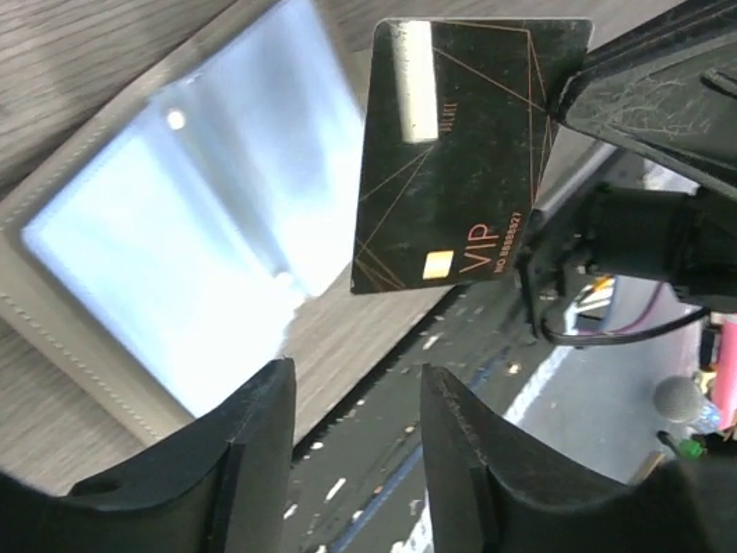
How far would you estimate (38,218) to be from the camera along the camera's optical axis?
166 millimetres

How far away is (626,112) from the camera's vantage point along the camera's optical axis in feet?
0.51

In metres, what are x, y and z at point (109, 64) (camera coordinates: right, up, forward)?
(-0.076, 0.062, 0.179)

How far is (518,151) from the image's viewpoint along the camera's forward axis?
0.16m

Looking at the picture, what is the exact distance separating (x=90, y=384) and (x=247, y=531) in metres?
0.12

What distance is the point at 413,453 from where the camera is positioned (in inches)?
13.02

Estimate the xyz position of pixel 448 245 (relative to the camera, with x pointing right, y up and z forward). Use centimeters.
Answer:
(2.3, 0.9, 17.5)

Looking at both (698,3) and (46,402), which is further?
(46,402)

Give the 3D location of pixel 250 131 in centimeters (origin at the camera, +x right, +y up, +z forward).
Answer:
(-4.0, 4.9, 20.5)

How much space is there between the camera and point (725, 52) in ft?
0.48

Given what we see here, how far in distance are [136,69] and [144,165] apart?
32mm

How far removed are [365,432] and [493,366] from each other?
0.382ft

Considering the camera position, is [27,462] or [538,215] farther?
[538,215]

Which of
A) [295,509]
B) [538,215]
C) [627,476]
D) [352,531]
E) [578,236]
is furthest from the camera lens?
[627,476]

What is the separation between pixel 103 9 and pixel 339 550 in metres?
0.25

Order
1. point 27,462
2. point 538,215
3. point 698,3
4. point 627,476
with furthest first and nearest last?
point 627,476
point 538,215
point 27,462
point 698,3

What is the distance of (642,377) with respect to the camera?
0.63 meters

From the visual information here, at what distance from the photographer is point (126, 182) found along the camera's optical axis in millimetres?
175

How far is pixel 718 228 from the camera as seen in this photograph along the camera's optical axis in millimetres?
362

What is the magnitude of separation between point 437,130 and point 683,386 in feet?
2.02

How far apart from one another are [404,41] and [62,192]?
10.4 cm

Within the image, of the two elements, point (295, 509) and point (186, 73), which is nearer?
point (186, 73)

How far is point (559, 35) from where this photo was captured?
142mm
